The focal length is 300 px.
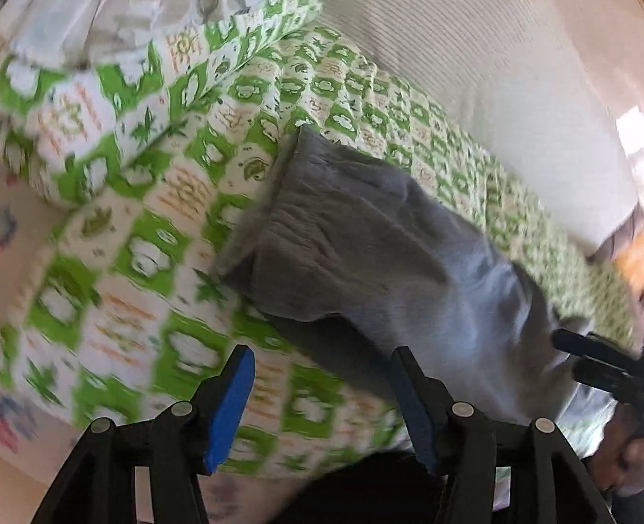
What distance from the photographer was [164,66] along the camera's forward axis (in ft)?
0.386

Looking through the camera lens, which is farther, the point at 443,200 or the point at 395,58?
the point at 395,58

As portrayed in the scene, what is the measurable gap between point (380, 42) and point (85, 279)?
55.4cm

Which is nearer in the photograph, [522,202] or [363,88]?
[363,88]

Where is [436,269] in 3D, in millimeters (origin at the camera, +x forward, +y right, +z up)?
(201, 83, -5)

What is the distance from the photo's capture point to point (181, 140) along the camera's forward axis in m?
0.163

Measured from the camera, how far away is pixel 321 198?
0.622 feet

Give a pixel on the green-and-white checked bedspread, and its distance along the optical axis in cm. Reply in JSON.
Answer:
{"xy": [171, 219], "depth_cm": 14.3}

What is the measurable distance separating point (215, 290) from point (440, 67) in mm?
552

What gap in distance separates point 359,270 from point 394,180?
102 mm

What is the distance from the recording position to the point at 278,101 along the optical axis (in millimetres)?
234

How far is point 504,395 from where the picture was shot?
21.6 cm

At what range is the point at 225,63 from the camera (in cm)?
17.9

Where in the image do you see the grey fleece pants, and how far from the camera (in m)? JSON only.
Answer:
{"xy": [374, 248], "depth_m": 0.187}

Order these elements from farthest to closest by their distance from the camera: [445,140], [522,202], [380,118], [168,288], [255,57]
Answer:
[522,202] > [445,140] > [380,118] > [255,57] > [168,288]

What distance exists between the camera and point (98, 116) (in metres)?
0.092

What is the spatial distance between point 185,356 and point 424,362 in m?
0.149

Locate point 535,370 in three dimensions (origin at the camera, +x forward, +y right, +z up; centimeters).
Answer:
(24.5, 23.6, -11.6)

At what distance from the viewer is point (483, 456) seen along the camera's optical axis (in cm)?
5.0
